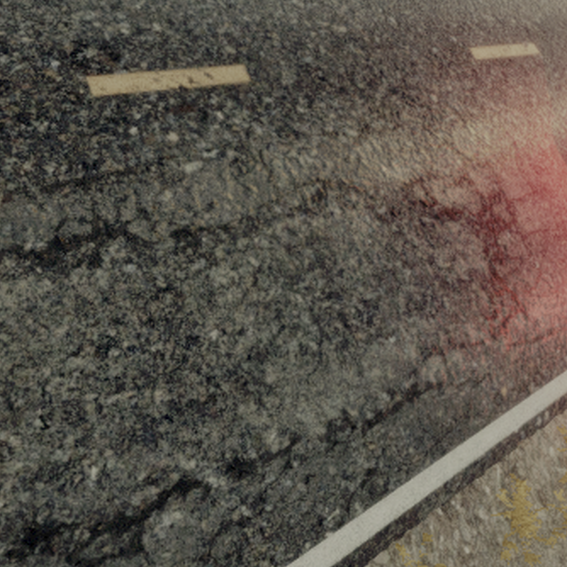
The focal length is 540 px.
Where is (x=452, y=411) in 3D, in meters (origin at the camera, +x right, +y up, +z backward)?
(1.33, -1.04, -4.88)

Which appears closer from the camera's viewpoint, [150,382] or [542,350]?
[150,382]

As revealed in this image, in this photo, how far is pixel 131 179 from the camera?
147 inches

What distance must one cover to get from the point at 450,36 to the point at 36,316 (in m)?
5.96

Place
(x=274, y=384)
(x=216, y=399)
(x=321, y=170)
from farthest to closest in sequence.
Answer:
(x=321, y=170) > (x=274, y=384) > (x=216, y=399)

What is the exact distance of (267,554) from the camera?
11.7ft

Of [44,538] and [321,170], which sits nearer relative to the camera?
[44,538]

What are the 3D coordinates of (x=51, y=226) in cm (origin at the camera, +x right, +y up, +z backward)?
(-151, 37, -330)

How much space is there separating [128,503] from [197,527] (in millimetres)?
475

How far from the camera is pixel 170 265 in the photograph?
371cm

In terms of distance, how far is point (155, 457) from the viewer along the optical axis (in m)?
3.29

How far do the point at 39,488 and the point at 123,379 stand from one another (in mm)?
764

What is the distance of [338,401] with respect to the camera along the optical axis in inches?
166

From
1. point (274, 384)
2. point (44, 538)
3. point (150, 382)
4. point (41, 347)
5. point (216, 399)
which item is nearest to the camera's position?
point (44, 538)

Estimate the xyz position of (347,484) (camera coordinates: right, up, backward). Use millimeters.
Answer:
(405, -1409, -4072)

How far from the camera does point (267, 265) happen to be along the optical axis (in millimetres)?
4194

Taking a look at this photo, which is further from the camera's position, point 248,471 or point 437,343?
point 437,343

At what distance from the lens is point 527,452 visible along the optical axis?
5.41 metres

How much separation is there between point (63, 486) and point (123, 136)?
7.82 ft

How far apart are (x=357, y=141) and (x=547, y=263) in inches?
101

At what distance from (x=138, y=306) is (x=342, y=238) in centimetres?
196

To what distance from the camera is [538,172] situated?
6.80m

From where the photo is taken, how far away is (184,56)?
14.4ft
